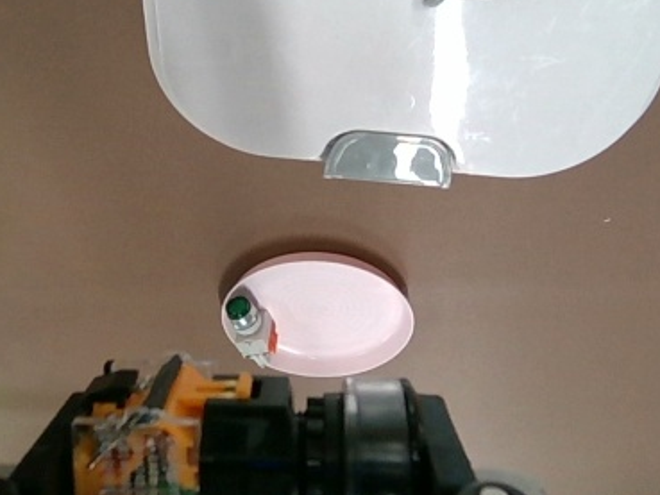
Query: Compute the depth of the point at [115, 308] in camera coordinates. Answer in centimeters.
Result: Maybe 69.1 cm.
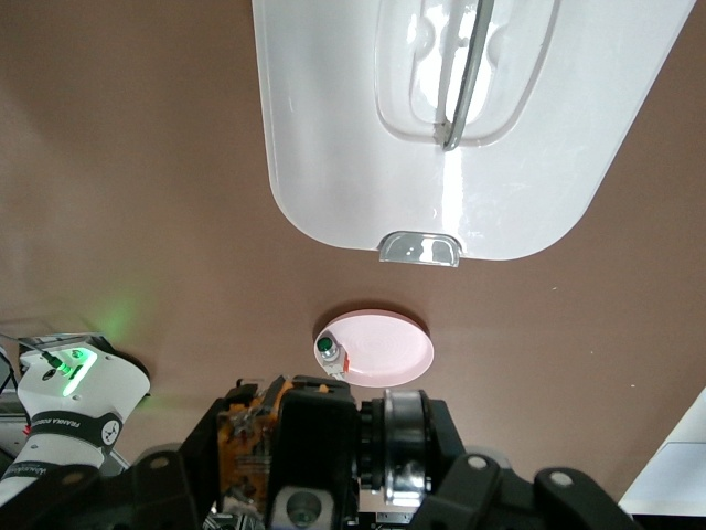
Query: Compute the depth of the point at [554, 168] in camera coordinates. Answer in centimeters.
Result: Maybe 29.2 cm.
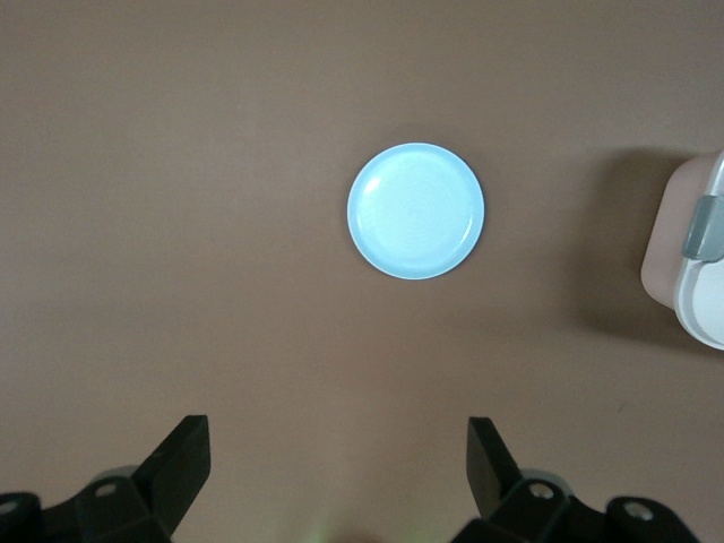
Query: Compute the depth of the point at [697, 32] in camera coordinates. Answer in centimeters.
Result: Maybe 54.3 cm.
